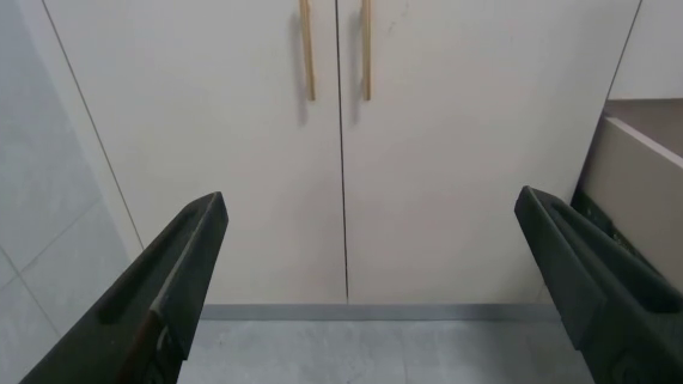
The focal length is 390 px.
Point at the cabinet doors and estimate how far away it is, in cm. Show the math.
Location: (443, 142)
Endpoints: (343, 151), (586, 151)
Size in pixels = 586 - 343 = 243 px
True size ≈ 39.3 cm
Distance = focal length · true size / size in pixels = 390 · 39.3 / 243 = 63.1 cm
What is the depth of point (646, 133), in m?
0.61
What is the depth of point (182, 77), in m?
0.55
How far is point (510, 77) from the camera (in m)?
0.55
